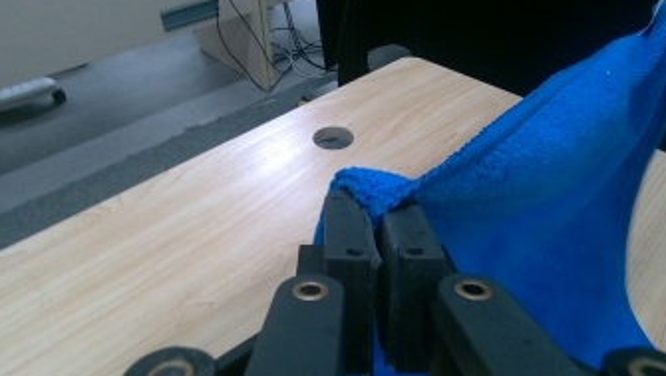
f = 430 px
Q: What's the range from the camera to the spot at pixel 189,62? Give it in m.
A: Approximately 1.982 m
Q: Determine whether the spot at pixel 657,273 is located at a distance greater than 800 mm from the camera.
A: No
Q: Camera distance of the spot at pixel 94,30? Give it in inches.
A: Approximately 50.2 in
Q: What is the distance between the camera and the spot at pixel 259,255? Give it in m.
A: Approximately 0.390 m
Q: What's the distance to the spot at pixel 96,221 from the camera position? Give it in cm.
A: Approximately 42.3 cm
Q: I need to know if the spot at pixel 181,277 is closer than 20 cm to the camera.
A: No
